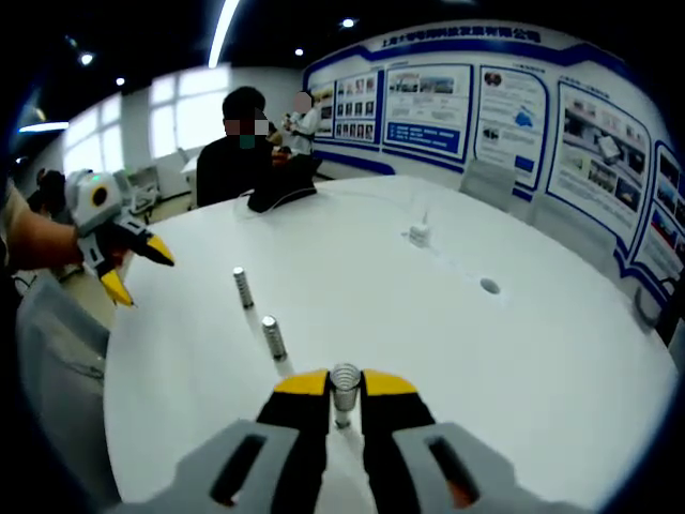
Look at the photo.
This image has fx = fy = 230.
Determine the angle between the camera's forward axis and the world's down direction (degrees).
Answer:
58
